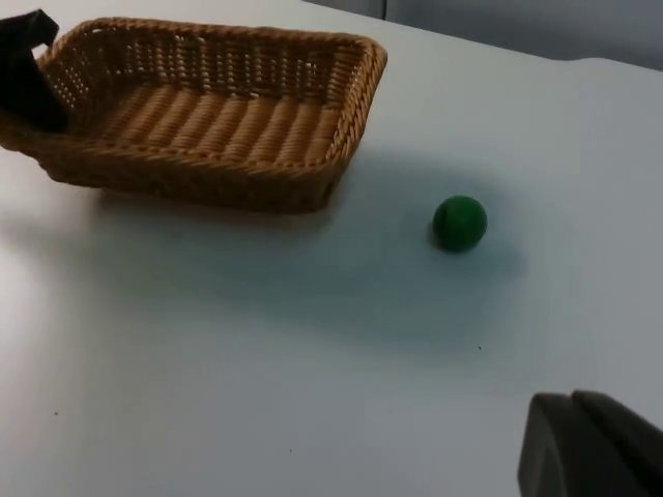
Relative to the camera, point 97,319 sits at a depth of 47.4 centimeters.
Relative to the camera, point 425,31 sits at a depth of 76.4 centimeters.
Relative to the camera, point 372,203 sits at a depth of 56.0 centimeters.
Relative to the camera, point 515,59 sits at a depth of 72.4 centimeters.
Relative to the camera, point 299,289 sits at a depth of 49.4 centimeters.
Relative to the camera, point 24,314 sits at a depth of 47.7 centimeters.
